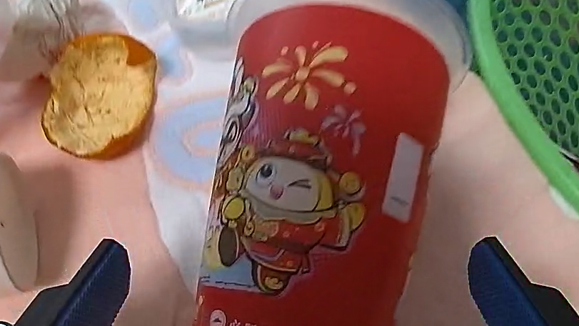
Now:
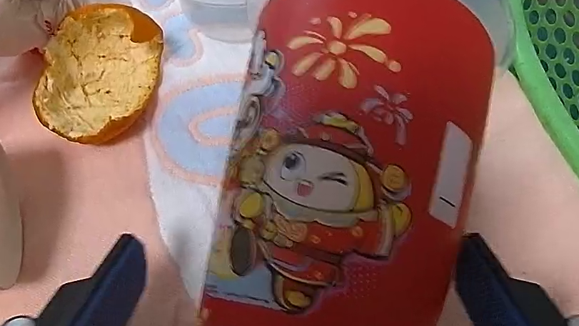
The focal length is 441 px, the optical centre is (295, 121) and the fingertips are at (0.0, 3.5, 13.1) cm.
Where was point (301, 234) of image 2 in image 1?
[274, 231]
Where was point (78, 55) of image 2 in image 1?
[80, 79]
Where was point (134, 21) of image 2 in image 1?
[129, 47]
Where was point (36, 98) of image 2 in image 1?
[44, 120]
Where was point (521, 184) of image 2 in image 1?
[486, 181]
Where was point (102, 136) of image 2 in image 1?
[105, 152]
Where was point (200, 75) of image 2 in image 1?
[191, 92]
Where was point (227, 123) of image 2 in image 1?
[216, 135]
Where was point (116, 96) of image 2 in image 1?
[116, 115]
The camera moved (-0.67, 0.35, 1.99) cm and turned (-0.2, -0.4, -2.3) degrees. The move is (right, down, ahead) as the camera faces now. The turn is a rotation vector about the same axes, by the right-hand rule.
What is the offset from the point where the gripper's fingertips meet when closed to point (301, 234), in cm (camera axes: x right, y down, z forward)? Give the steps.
Match in image 1: (274, 231)
Lens distortion: small
Without the rotation = (274, 231) rotated by (0.2, 0.4, 2.3) degrees = (273, 228)
Parallax in x = 273 - 301 = -28 px
Pixels from centre = 273 - 295 = -22 px
Depth = (focal length * move right - pixels from centre * move ahead) / parallax = (441 * (-0.67) - (-22) * 1.99) / (-28) = (-295.47 - (-43.78)) / (-28) = -251.69 / (-28) = 9.0 cm
Right of the camera = (x - centre x) * depth / focal length = (301 - 295) * 9.0 / 441 = 0.1 cm
Down from the camera = (y - centre y) * depth / focal length = (234 - 121) * 9.0 / 441 = 2.3 cm
Offset = (right, down, depth) - fingertips = (0.1, 2.3, 9.0) - (0.0, 3.5, 13.1) = (0.1, -1.2, -4.1) cm
Would closing now pinch that exact spot? no
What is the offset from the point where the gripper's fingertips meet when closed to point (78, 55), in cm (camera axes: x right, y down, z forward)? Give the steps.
Match in image 1: (80, 79)
Lens distortion: too large to triangulate
Estimated depth ~ 16.6 cm
Right of the camera ~ -9.1 cm
Down from the camera ~ -2.7 cm
Offset = (right, down, depth) - fingertips = (-9.1, -2.7, 16.6) - (0.0, 3.5, 13.1) = (-9.1, -6.2, 3.5) cm
Would closing now pinch that exact spot? no
